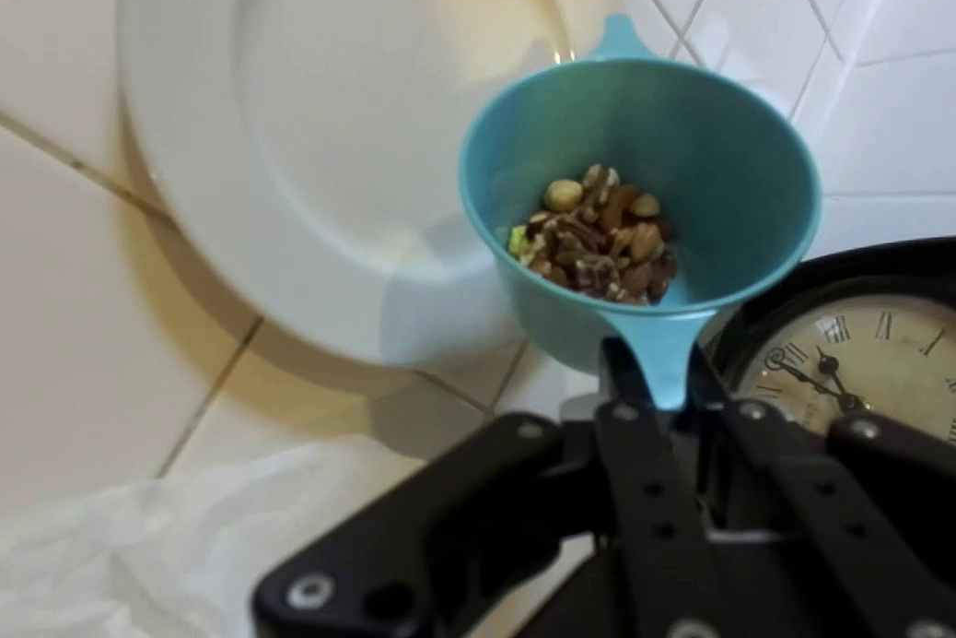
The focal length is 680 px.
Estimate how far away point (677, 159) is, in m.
0.217
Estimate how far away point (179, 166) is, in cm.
20.5
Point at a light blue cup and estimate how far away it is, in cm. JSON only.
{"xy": [629, 111], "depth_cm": 21.1}
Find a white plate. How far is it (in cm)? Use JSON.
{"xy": [310, 81], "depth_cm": 24.0}
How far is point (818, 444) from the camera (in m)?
0.123
